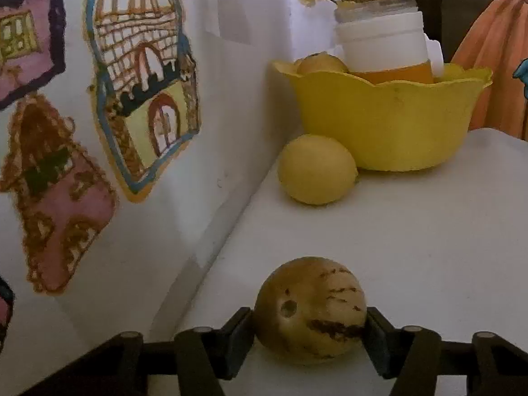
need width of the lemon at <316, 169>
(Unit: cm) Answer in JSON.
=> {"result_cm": 6.2}
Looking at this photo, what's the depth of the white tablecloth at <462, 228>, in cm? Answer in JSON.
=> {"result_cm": 23.5}
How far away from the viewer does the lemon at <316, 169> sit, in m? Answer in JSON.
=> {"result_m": 0.242}
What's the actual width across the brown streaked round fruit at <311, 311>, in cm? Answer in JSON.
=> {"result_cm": 5.0}
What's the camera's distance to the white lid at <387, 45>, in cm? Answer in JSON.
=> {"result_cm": 24.5}
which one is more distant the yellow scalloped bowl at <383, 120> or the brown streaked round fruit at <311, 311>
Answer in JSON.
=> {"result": "yellow scalloped bowl"}
